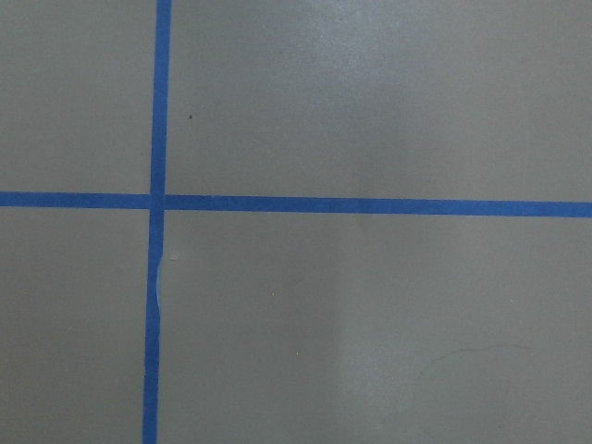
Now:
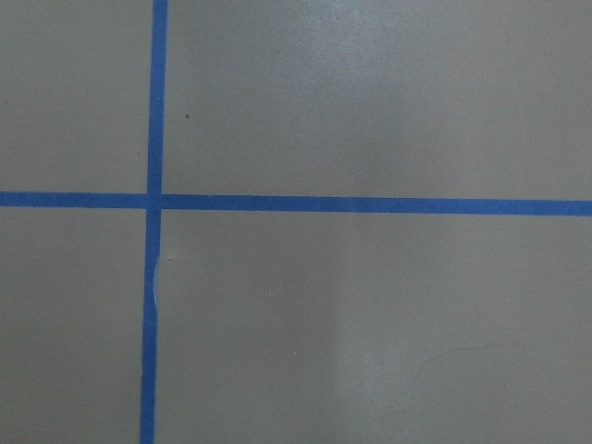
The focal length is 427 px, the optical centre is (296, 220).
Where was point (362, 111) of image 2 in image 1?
[365, 112]
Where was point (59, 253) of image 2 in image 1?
[63, 254]
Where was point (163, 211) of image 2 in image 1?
[166, 211]
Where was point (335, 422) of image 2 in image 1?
[337, 423]
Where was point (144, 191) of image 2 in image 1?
[147, 192]
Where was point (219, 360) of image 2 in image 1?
[222, 360]
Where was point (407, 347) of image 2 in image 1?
[410, 348]
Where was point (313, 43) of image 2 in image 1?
[316, 43]
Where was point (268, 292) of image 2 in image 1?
[271, 293]
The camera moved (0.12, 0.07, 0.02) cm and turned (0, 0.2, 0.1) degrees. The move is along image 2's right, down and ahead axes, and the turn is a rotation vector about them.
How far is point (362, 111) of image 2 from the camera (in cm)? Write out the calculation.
Match in image 1: (365, 112)
Lens distortion: small
With the camera's turn undone = (365, 112) rotated by (0, -0.2, -0.1) degrees = (363, 112)
Parallax in x = 363 - 362 = 1 px, too small to triangulate
Depth ≈ 28.5 cm
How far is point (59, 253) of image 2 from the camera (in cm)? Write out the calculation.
Match in image 1: (63, 254)
Lens distortion: small
With the camera's turn undone = (63, 254) rotated by (0, -0.2, -0.1) degrees = (61, 254)
Parallax in x = 61 - 59 = 2 px, too small to triangulate
Depth ≈ 28.9 cm
